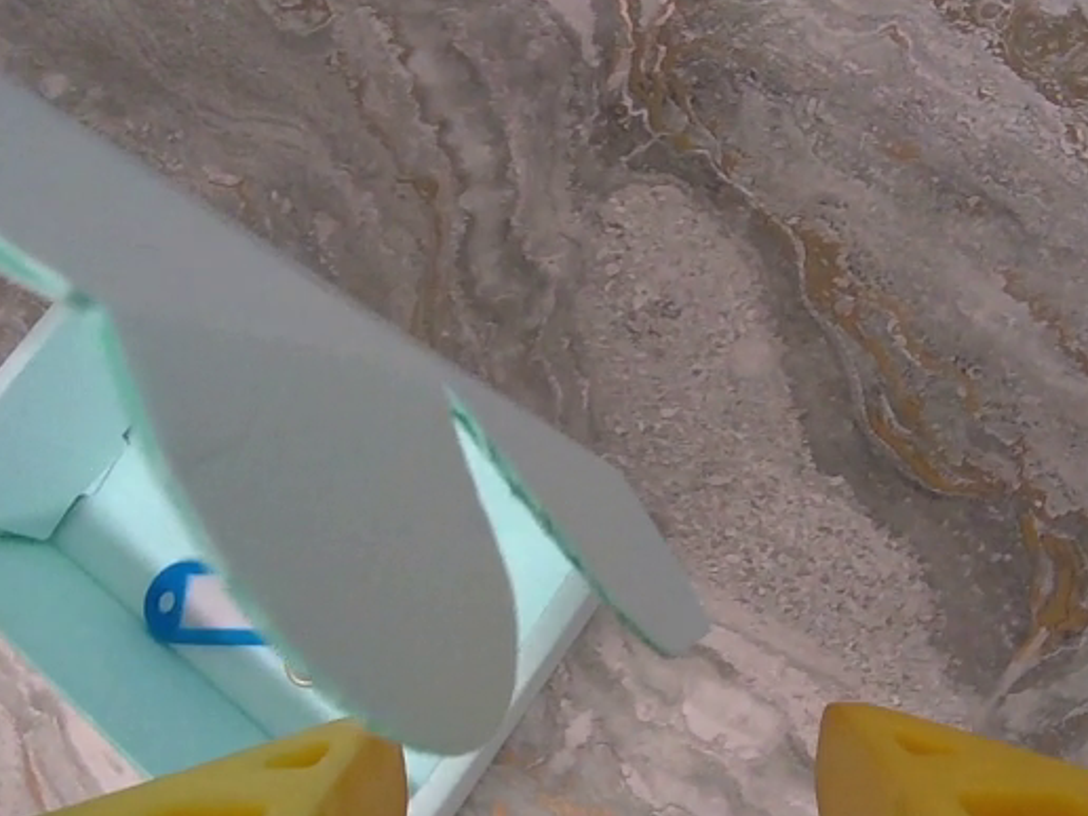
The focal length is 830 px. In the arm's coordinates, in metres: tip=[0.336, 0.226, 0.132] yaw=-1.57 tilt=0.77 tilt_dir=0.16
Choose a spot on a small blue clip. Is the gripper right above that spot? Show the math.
Small blue clip: pixel (165, 599)
Spot straight below the gripper: (680, 725)
Gap right in the image ≈ -0.141 m
Gap up in the image ≈ 0.034 m
Image right, in the arm's axes = (cos(yaw), sin(yaw)) = (cos(-1.57), sin(-1.57)) = (0.001, -1.000)
Image up, in the arm's axes = (-sin(yaw), cos(yaw)) = (1.000, 0.001)
Move = gap right × image right + gap up × image up = -0.141 × (0.001, -1.000) + 0.034 × (1.000, 0.001) = (0.034, 0.141) m
Target = tip + move = (0.336, 0.226) + (0.034, 0.141) = (0.370, 0.367) m
Length of the move = √(0.034² + 0.141²) = 0.145 m
Lined up (within 0.02 m)? 0.145 ≥ 0.02, so no
